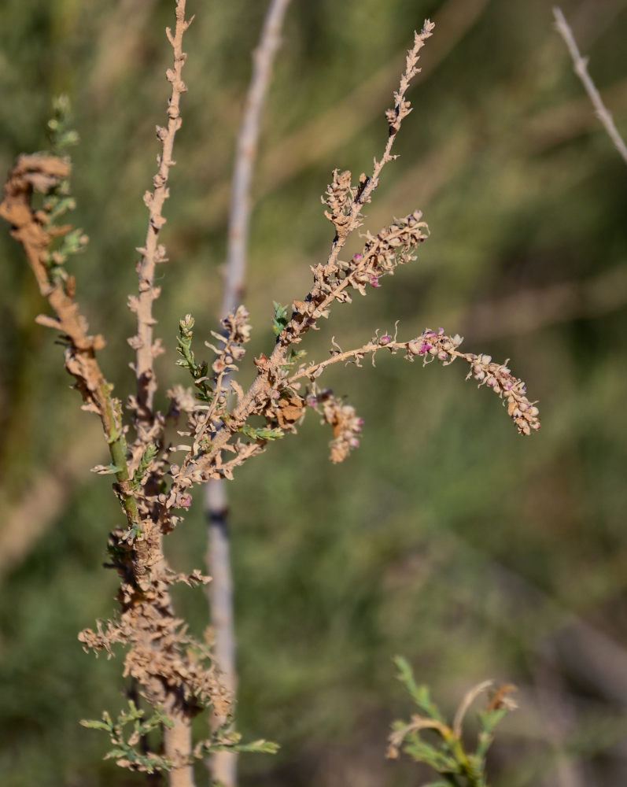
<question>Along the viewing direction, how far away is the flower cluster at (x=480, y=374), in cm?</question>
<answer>24.8</answer>
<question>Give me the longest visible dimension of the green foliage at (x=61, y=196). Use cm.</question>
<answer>3.7</answer>
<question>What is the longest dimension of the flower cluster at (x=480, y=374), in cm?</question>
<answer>3.2</answer>
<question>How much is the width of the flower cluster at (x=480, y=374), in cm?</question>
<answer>0.6</answer>
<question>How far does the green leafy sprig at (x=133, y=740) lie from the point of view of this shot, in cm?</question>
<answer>26.3</answer>
